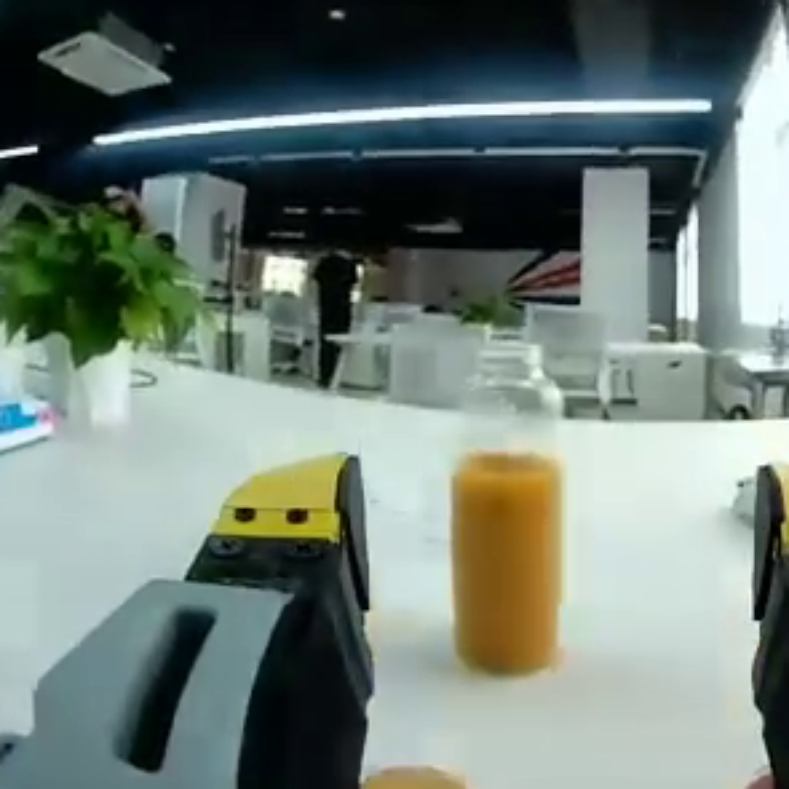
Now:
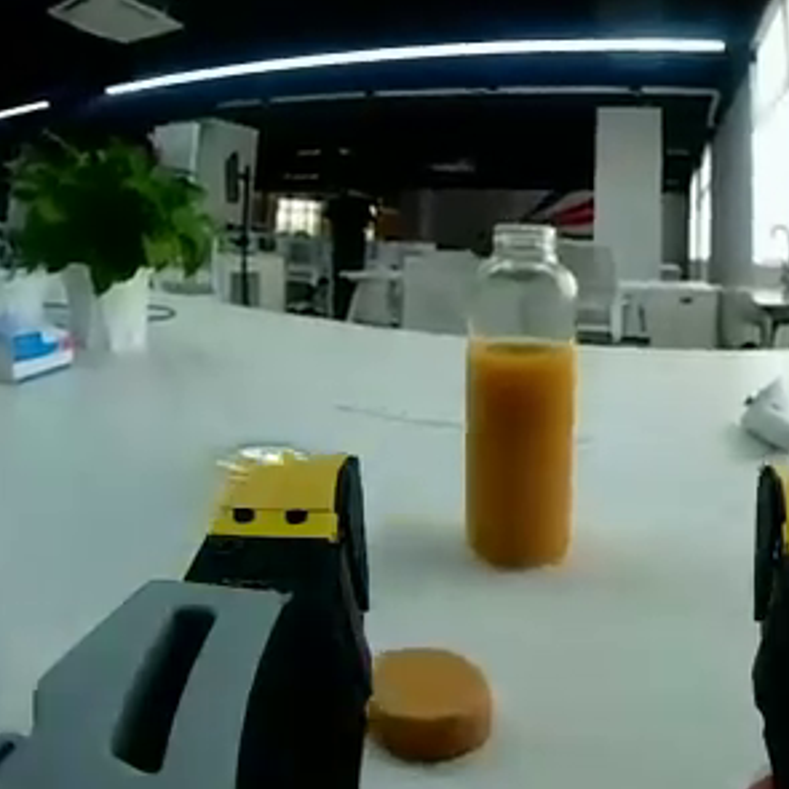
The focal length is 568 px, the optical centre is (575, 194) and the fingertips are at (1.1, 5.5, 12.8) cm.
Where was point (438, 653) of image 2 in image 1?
[423, 770]
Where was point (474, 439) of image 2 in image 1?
[461, 547]
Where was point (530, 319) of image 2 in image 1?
[516, 431]
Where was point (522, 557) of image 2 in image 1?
[510, 662]
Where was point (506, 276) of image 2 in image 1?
[491, 391]
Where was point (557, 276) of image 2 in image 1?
[542, 392]
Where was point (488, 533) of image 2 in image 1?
[475, 638]
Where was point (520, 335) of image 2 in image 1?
[506, 445]
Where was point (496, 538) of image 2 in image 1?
[483, 643]
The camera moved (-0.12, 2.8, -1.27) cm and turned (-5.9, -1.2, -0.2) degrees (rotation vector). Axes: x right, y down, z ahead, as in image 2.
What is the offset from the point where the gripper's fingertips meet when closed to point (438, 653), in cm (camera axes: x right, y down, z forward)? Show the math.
Same point in image 1: (423, 770)
Lens distortion: too large to triangulate
Depth ≈ 17.0 cm
Right of the camera ≈ -5.6 cm
Down from the camera ≈ 18.7 cm
From the fingertips = (right, down, depth) - fingertips = (-5.6, 18.7, 17.0) - (1.1, 5.5, 12.8) = (-6.7, 13.2, 4.2) cm
Would closing now pinch that exact spot? no
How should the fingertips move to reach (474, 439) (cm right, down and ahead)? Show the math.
Same point in image 1: (461, 547)
Lens distortion: too large to triangulate
Depth ≈ 31.1 cm
Right of the camera ≈ -6.0 cm
Down from the camera ≈ 14.6 cm
From the fingertips = (right, down, depth) - fingertips = (-6.0, 14.6, 31.1) - (1.1, 5.5, 12.8) = (-7.1, 9.1, 18.3) cm
Would closing now pinch that exact spot? no
